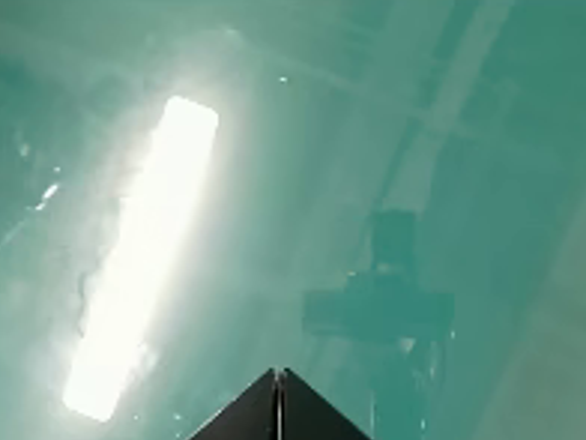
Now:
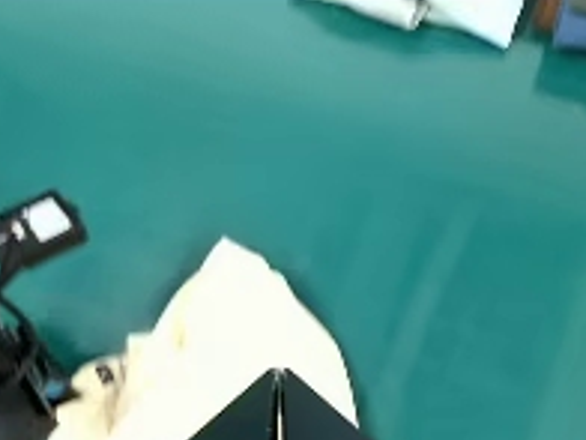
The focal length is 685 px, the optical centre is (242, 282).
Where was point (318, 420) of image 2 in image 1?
on the gripper
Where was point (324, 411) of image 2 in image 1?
on the gripper
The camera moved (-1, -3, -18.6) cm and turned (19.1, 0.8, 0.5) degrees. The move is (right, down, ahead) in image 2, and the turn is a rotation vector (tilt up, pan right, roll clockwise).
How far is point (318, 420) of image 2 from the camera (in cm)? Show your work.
Match in image 1: it moves with the camera, so can't triangulate
Depth ≈ 13.5 cm
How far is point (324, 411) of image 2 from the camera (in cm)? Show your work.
Match in image 1: it moves with the camera, so can't triangulate
Depth ≈ 14.0 cm
